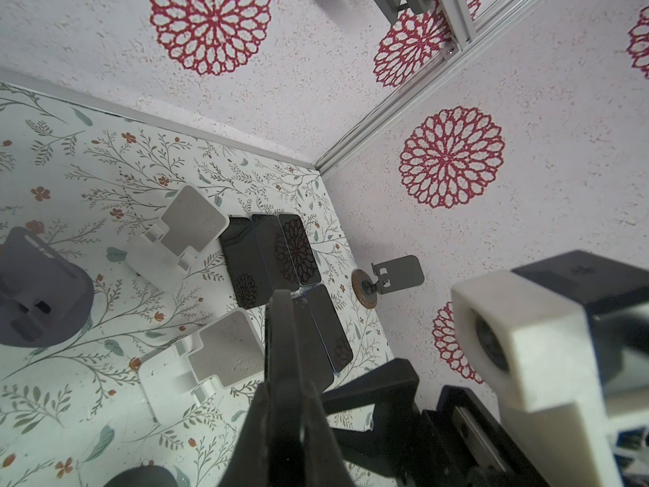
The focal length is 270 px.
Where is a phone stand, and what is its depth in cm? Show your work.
Position in the image: (398, 274)
Opposite edges: (355, 293), (418, 262)
Apparent size = √((418 - 355)² + (293 - 262)²) = 70 px
Actual size ≈ 15.6 cm
Depth = focal length · actual size / apparent size = 270 · 15.6 / 70 = 60.2 cm
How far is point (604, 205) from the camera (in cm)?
46.1
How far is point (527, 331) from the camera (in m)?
0.075
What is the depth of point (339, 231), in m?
0.711
